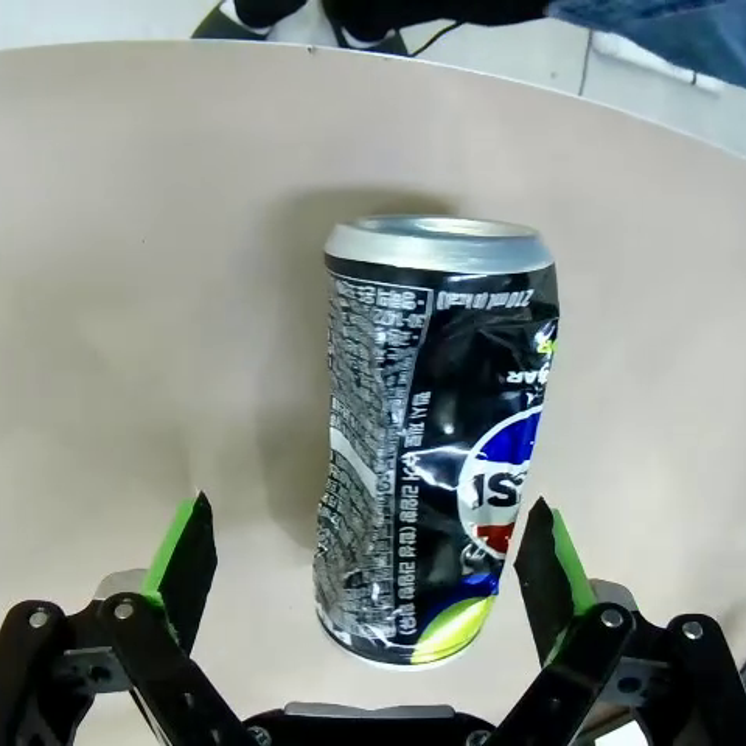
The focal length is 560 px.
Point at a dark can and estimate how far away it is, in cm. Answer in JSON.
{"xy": [428, 449], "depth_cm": 12.2}
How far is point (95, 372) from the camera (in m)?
0.14
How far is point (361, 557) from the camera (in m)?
0.13
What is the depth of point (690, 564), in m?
0.25
